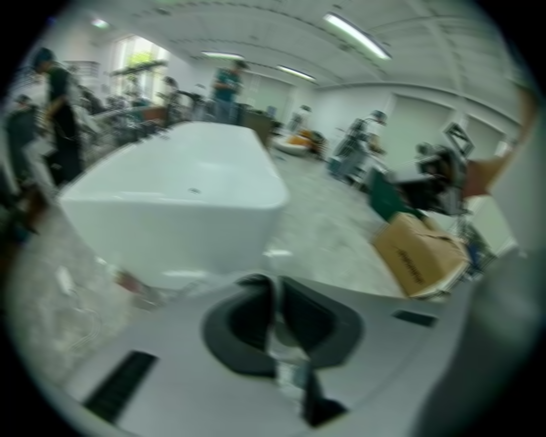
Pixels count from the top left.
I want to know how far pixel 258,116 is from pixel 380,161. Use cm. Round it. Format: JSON {"result_cm": 268}
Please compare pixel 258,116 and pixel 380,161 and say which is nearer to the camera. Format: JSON {"result": "pixel 258,116"}
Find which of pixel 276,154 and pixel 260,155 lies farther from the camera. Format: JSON {"result": "pixel 276,154"}
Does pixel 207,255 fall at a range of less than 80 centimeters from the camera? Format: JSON {"result": true}
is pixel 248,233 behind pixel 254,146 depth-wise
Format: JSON {"result": false}
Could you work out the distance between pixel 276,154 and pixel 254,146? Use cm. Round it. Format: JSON {"result_cm": 254}
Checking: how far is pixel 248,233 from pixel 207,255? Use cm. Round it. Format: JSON {"result_cm": 16}
